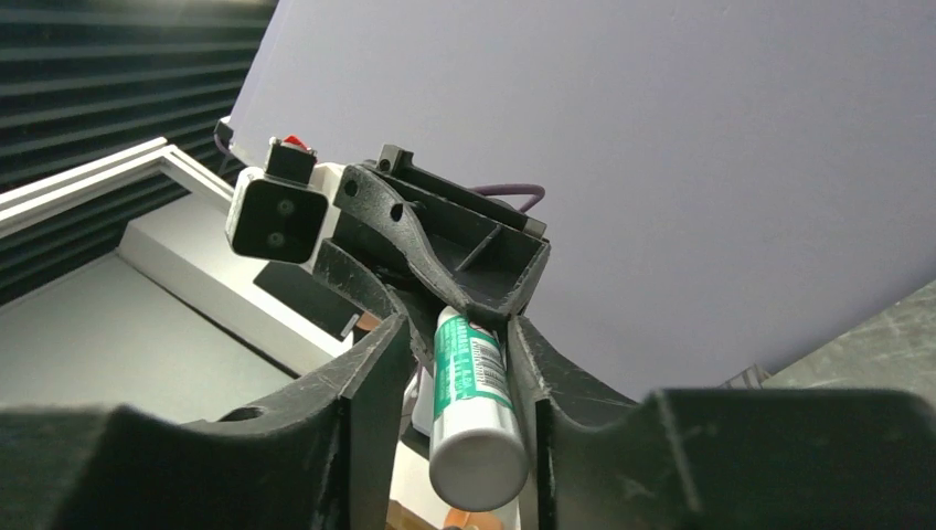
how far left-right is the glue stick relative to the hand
right by 0.6 cm

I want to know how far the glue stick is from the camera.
9.4 cm

